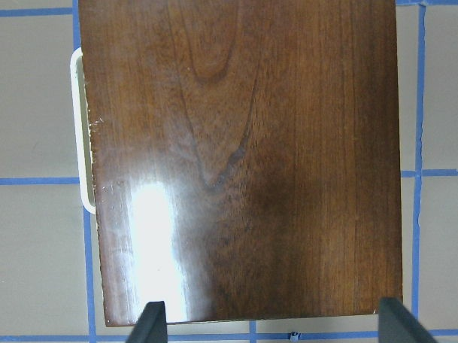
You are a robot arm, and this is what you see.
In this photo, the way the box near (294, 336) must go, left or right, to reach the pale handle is left.
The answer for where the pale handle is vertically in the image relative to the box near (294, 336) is up.
